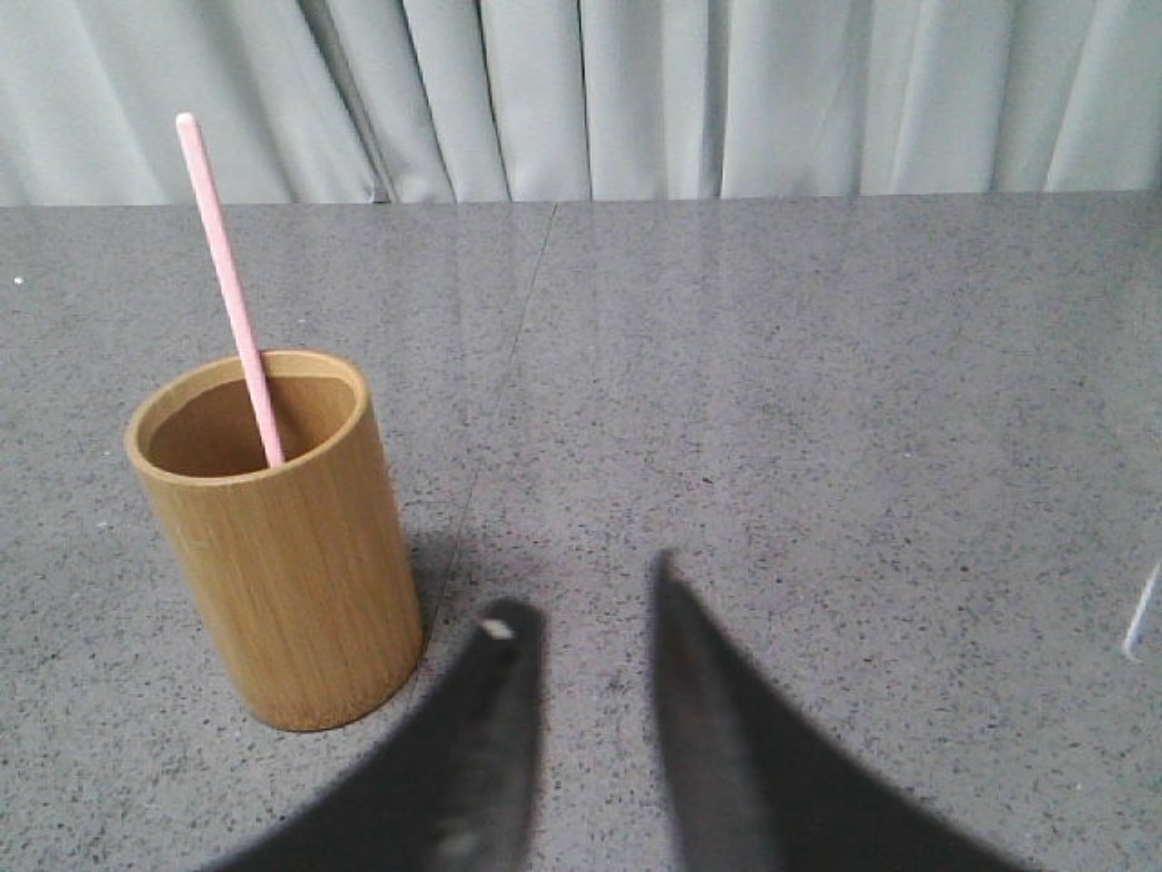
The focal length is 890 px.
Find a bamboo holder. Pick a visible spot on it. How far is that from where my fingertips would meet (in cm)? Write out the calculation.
Where the fingertips would meet: at (598, 660), depth ~ 11.7 cm
Bamboo holder: at (293, 553), depth ~ 30.5 cm
Forward = object depth - fingertip depth = 30.5 - 11.7 = 18.8 cm
Right of the fingertips ~ -9.9 cm
Down from the fingertips ~ 1.5 cm
Straight-line distance = sqrt(forward**2 + right**2 + down**2) = sqrt(18.8**2 + (-9.9)**2 + 1.5**2) = 21.3 cm
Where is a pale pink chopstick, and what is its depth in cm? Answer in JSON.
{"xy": [187, 126], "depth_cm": 32.0}
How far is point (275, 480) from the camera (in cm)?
28.8
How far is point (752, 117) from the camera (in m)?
0.707
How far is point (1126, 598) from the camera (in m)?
0.387
